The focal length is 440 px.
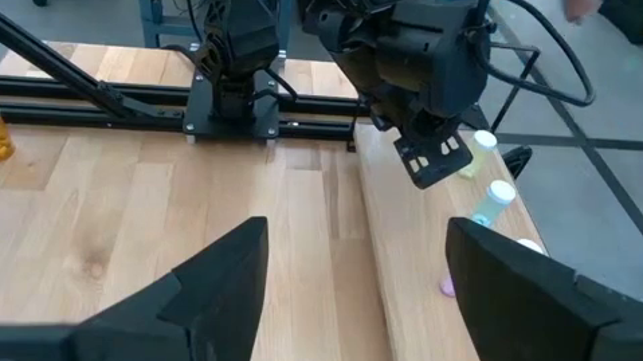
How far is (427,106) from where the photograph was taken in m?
0.307

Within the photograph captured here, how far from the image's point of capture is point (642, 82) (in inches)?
99.42

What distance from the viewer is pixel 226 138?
1.877 ft

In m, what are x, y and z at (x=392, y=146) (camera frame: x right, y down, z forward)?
(0.092, -0.044, 0.565)

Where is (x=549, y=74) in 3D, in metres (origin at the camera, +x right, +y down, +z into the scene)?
(1.284, -0.598, 2.422)

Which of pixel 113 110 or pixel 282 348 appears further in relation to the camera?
pixel 113 110

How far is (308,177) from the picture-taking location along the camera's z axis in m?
0.571

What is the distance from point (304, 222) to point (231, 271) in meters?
0.447

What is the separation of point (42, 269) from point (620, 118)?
260.1 centimetres

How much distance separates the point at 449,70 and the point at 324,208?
0.286 metres

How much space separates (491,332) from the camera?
0.281 feet

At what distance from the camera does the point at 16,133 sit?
1.788ft

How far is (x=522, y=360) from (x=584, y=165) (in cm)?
218.4

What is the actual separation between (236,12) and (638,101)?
8.747 ft

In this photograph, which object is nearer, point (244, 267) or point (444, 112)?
point (244, 267)

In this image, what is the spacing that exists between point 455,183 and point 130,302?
513 millimetres

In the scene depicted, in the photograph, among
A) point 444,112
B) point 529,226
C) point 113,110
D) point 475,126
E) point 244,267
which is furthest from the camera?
point 475,126

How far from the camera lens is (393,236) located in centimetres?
47.2

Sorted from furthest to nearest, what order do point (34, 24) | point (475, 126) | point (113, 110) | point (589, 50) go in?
point (589, 50) > point (34, 24) > point (475, 126) > point (113, 110)

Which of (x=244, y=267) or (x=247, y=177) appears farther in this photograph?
(x=247, y=177)

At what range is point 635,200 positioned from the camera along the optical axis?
72.07 inches

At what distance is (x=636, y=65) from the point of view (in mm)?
2655

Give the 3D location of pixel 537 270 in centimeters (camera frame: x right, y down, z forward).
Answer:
(3.7, 1.5, 7.5)
